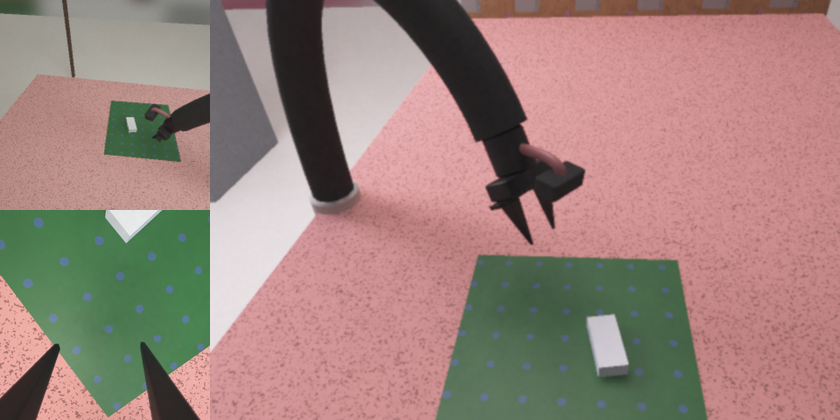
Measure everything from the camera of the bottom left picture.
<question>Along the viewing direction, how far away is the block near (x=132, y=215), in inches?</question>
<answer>The block near (x=132, y=215) sits about 5.8 in away.</answer>
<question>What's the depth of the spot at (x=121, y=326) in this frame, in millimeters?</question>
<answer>The camera is 177 mm from the spot at (x=121, y=326).</answer>
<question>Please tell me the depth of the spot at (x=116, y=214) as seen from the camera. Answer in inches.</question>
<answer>It's 5.8 in away.</answer>
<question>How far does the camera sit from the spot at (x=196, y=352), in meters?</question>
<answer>It's 0.186 m away.</answer>
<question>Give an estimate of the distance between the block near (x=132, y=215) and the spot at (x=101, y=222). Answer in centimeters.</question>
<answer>Looks like 3.6 cm.</answer>
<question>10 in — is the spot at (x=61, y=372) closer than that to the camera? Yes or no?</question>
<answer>Yes.</answer>
